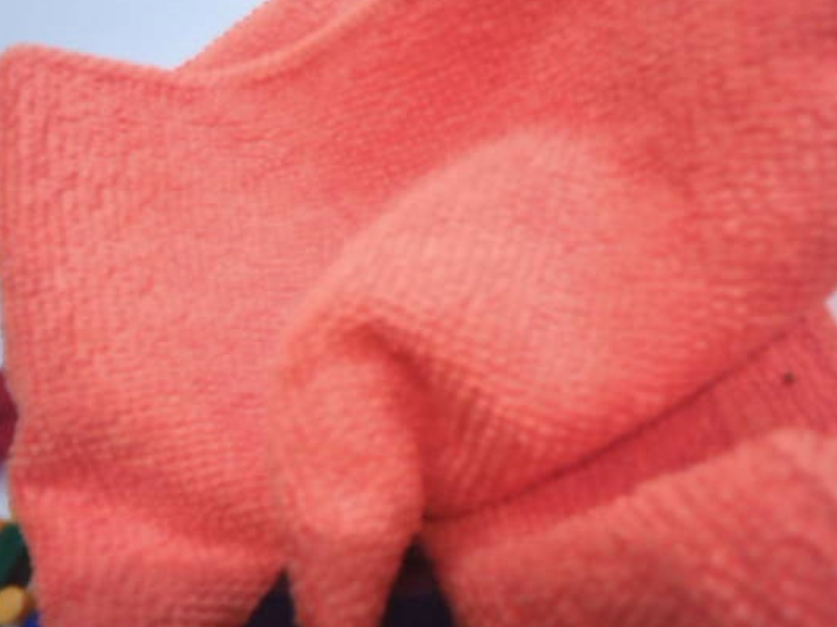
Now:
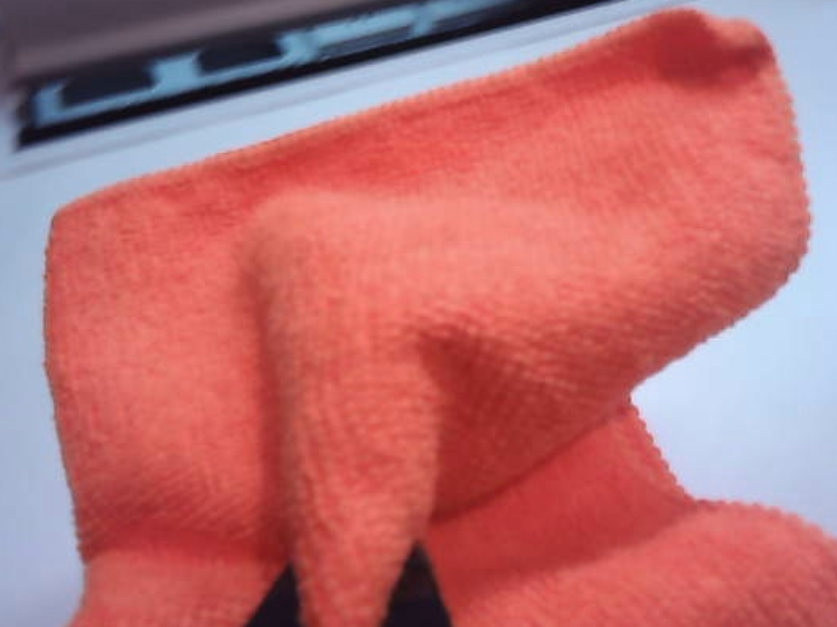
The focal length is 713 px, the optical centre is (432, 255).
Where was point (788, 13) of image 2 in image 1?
out of view
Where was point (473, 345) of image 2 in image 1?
moved
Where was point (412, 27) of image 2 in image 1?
out of view
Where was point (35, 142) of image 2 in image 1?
out of view
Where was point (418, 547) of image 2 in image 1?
on the gripper
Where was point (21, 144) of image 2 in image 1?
out of view
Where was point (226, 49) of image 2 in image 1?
out of view
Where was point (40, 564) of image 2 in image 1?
out of view
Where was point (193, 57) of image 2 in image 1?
out of view
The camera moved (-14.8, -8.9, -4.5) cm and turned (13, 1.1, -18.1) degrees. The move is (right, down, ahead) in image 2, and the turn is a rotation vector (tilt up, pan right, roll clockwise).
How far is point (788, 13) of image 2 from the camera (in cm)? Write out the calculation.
Match in image 1: out of view, so can't triangulate
Depth by eye ≈ 39.3 cm
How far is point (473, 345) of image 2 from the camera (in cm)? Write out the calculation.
Match in image 1: it moved, so can't triangulate
Depth by eye ≈ 10.3 cm
